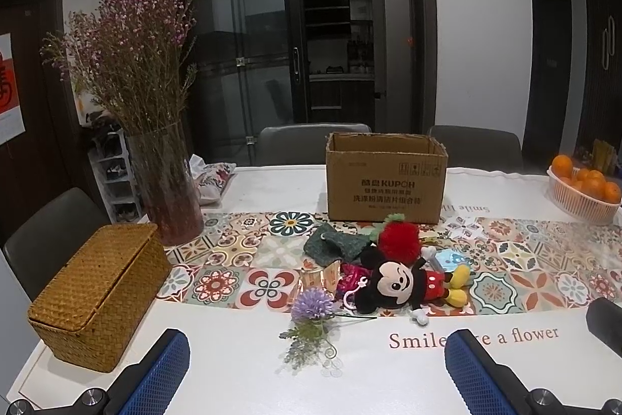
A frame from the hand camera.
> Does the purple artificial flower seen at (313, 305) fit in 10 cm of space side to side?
yes
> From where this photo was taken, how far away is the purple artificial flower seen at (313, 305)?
The distance from the camera to the purple artificial flower seen at (313, 305) is 38.2 cm.
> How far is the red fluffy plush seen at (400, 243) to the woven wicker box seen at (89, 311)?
Measured in 3D, the distance from the red fluffy plush seen at (400, 243) to the woven wicker box seen at (89, 311) is 48.0 cm.
